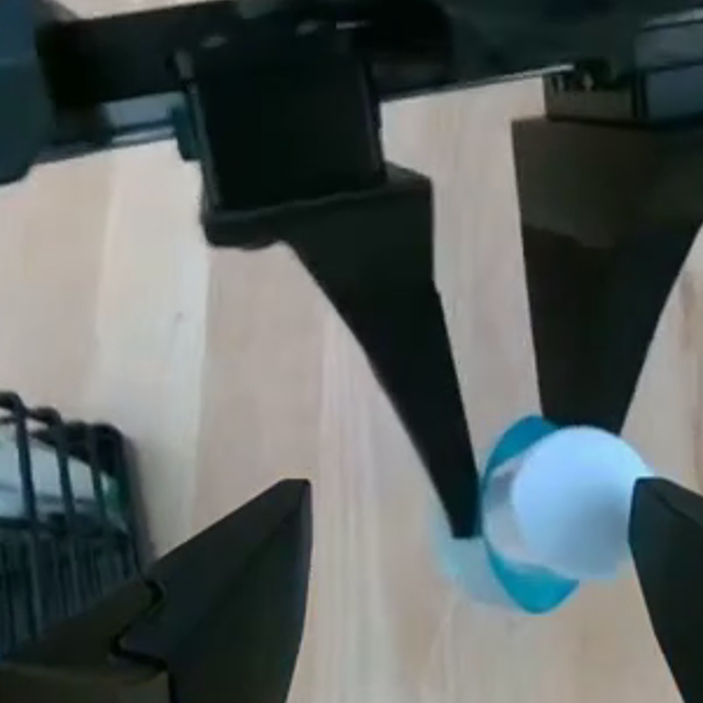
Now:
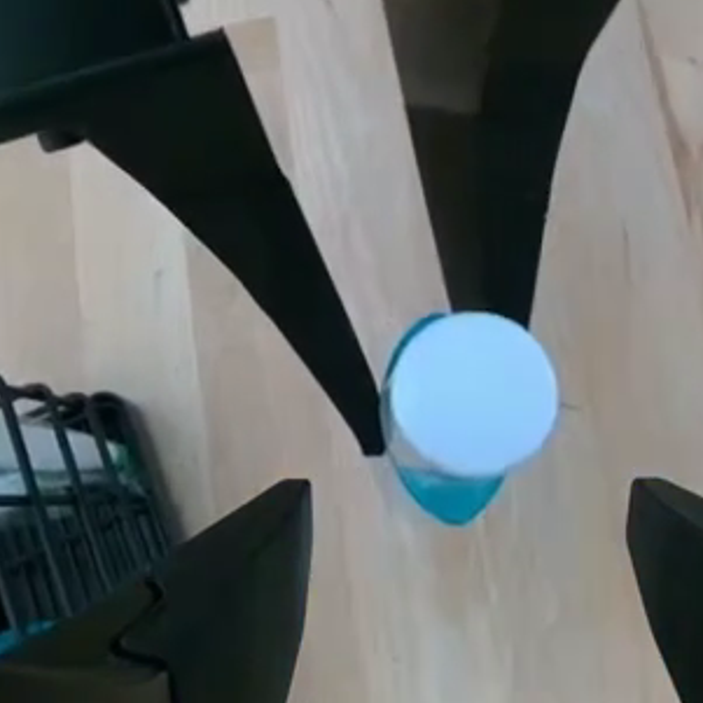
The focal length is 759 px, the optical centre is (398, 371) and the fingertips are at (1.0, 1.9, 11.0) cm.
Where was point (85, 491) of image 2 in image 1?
[75, 519]
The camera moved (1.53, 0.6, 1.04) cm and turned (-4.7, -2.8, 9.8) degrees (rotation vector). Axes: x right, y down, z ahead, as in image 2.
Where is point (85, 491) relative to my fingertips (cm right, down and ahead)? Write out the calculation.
Match in image 1: (75, 519)
Lens distortion: small
Corrected for the turn = (75, 519) rotated by (4.7, 2.8, -9.8) degrees = (146, 501)
Parallax in x = 146 - 85 = 61 px
Pixels from centre = 146 - 398 = -252 px
Depth = (focal length × move right - pixels from centre × move ahead) / parallax = (759 × 1.53 - (-252) × 1.04) / 61 = (1161.27 - (-262.08)) / 61 = 1423.35 / 61 = 23.3 cm
Right of the camera = (x - centre x) × depth / focal length = (85 - 398) × 23.3 / 759 = -9.6 cm
Down from the camera = (y - centre y) × depth / focal length = (491 - 371) × 23.3 / 759 = 3.7 cm
From the fingertips = (right, down, depth) - fingertips = (-9.6, 3.7, 23.3) - (1.0, 1.9, 11.0) = (-10.6, 1.8, 12.3) cm
Between the fingers? no
